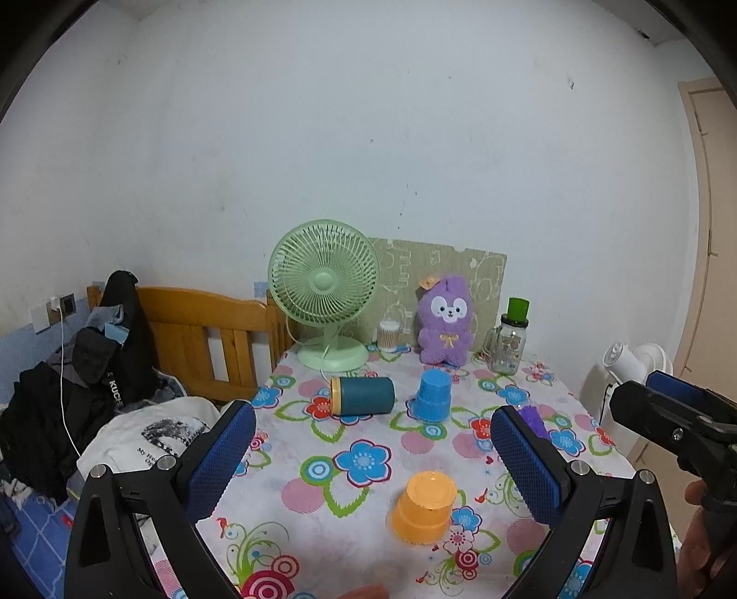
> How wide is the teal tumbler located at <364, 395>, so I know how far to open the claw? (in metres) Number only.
0.071
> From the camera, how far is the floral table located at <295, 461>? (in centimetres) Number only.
36.7
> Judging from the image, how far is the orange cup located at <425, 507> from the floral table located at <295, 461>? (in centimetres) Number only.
21.6
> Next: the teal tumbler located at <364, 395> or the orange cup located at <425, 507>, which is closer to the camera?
orange cup
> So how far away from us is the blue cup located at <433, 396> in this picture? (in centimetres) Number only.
45.6
